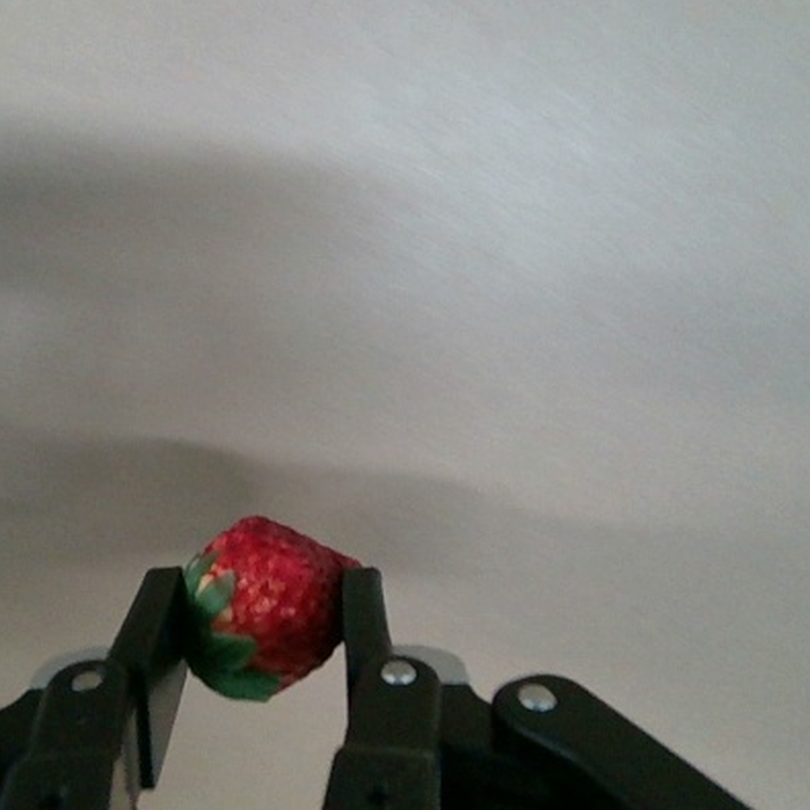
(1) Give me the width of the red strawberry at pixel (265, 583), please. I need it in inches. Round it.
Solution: 1in
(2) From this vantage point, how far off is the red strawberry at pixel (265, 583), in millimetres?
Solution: 139mm
